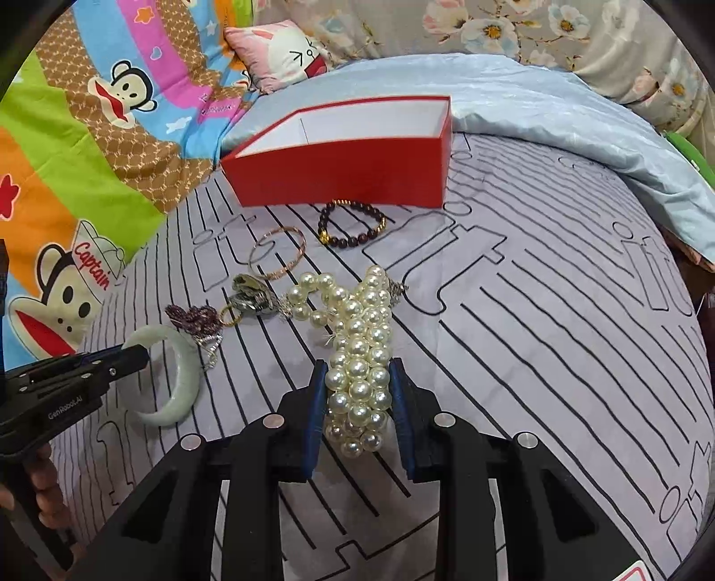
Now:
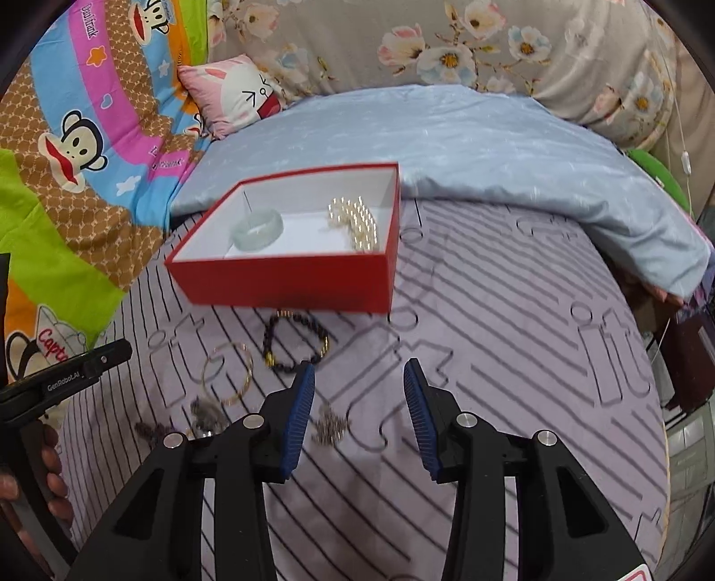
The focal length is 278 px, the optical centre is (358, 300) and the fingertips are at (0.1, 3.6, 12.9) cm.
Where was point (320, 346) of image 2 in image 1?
[377, 224]
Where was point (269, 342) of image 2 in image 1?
[324, 224]
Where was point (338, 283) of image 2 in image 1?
[396, 167]
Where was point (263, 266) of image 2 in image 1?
[323, 152]
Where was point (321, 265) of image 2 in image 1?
[381, 148]
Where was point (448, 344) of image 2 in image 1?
[502, 231]
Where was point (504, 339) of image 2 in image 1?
[554, 235]
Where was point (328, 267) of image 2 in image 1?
[387, 150]
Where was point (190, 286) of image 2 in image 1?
[244, 185]
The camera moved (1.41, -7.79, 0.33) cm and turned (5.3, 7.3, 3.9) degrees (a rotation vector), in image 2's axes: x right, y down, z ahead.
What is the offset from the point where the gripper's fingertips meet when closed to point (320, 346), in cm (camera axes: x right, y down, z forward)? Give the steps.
Match in image 1: (377, 224)
Lens distortion: small
Without the rotation = (377, 224) rotated by (-5.3, -7.3, -3.9) degrees = (337, 251)
Disparity in y = 251 - 346 = -95 px
Pixels from centre = 251 - 300 = -49 px
Depth = (focal length · move down - pixels from centre · move ahead) / disparity = (278 · (-7.79) - (-49) · 0.33) / (-95) = (-2165.62 - (-16.17)) / (-95) = -2149.45 / (-95) = 22.6 cm
Right of the camera = (x - centre x) · depth / focal length = (320 - 358) · 22.6 / 278 = -3.1 cm
Down from the camera = (y - centre y) · depth / focal length = (346 - 300) · 22.6 / 278 = 3.7 cm
Offset = (right, down, depth) - fingertips = (-3.1, 3.7, 22.6) - (0.1, 3.6, 12.9) = (-3.2, 0.1, 9.7) cm
If I closed now, would that point be between the fingertips? no
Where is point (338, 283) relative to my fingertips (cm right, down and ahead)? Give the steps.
Match in image 1: (396, 167)
Lens distortion: too large to triangulate
Estimated depth ≈ 21.5 cm
Right of the camera = (x - centre x) · depth / focal length = (338 - 358) · 21.5 / 278 = -1.5 cm
Down from the camera = (y - centre y) · depth / focal length = (283 - 300) · 21.5 / 278 = -1.3 cm
Offset = (right, down, depth) - fingertips = (-1.5, -1.3, 21.5) - (0.1, 3.6, 12.9) = (-1.6, -4.9, 8.6) cm
If I closed now, would that point be between the fingertips? no
